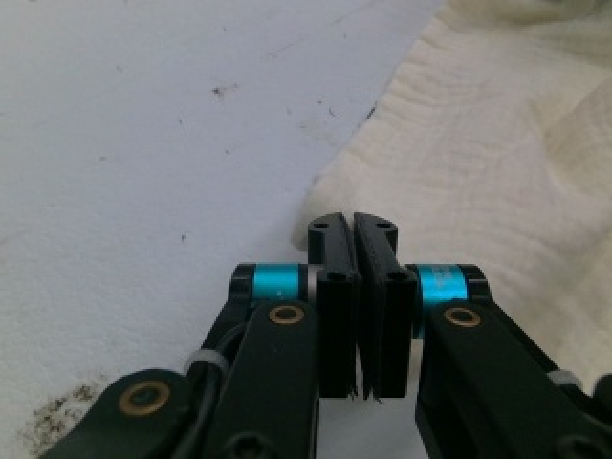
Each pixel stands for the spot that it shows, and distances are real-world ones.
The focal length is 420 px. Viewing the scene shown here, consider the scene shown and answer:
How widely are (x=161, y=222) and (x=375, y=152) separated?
96mm

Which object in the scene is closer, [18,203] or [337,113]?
[18,203]

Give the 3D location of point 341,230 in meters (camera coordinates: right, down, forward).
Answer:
(0.009, 0.000, 0.108)

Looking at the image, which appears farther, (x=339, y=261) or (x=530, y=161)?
(x=530, y=161)

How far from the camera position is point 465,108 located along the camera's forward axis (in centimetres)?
20.2

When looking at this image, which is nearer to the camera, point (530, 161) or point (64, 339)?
point (64, 339)

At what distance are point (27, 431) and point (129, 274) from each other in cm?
5.4

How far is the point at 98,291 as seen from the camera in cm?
14.2

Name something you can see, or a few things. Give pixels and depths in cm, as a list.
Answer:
- cloth (551, 173): 17.8 cm

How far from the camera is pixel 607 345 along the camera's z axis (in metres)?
0.136

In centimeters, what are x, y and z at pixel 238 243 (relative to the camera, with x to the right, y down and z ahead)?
(-2.5, 0.5, 15.6)

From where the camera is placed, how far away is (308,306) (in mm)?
75

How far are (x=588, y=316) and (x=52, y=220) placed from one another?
0.656 ft

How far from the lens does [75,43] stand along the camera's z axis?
0.230m

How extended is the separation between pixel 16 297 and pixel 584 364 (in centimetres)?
18.2

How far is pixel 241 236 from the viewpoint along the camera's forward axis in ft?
0.517

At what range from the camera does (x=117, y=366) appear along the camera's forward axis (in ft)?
0.416

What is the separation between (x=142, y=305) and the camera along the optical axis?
140 mm
